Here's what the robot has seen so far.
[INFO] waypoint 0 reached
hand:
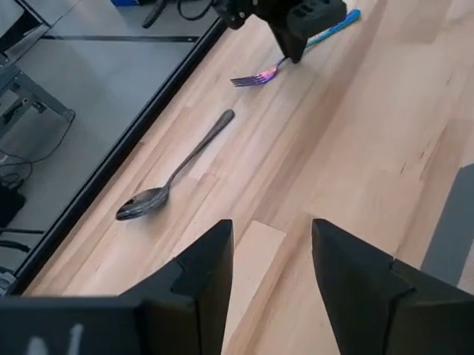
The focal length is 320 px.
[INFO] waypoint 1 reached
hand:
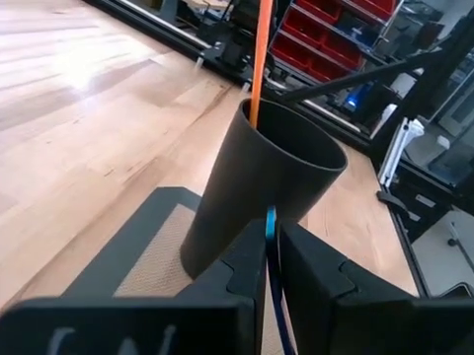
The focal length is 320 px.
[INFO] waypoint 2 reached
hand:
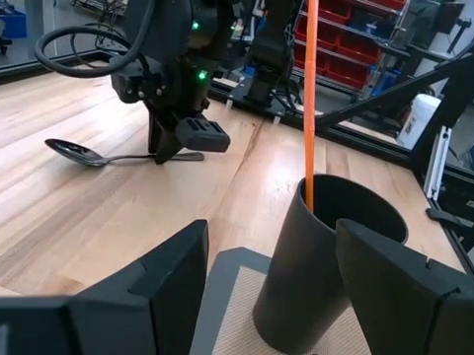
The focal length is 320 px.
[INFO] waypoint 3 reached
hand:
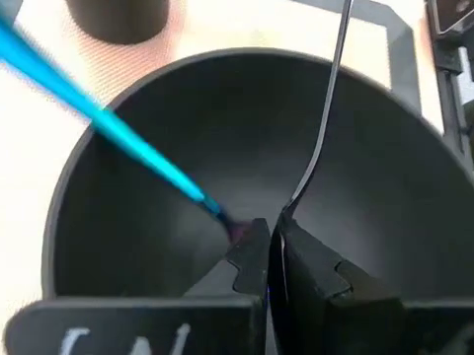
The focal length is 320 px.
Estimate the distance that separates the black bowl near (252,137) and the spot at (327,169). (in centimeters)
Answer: 4cm
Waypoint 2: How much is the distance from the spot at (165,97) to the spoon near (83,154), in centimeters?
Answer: 13cm
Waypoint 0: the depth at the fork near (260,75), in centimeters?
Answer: 47cm
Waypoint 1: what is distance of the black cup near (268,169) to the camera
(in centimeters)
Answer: 18cm
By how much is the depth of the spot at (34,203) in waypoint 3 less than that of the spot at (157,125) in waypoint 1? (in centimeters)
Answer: 25cm
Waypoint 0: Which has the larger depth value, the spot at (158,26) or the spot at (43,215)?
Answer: The spot at (158,26)
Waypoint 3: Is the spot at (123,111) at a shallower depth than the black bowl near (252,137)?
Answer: Yes
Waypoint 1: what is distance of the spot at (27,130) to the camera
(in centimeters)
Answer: 30cm
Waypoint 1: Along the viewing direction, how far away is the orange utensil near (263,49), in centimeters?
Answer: 21cm
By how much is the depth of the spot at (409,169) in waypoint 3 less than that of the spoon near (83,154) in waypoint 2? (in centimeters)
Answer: 26cm
